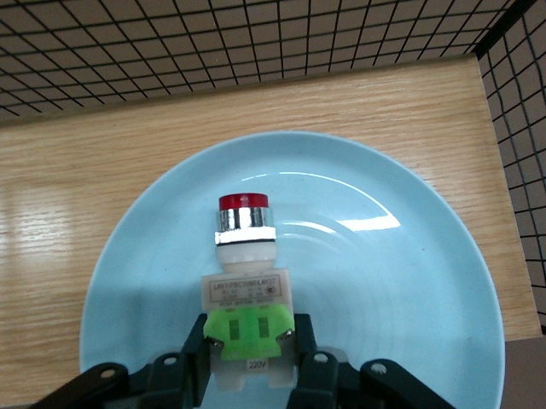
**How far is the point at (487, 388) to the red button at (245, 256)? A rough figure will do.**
13cm

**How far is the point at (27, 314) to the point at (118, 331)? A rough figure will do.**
6cm

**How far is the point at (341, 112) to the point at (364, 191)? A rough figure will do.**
5cm

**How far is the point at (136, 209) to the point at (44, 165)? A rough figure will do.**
8cm

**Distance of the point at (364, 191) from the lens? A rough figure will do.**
17cm

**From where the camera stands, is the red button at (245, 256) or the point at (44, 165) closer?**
the red button at (245, 256)

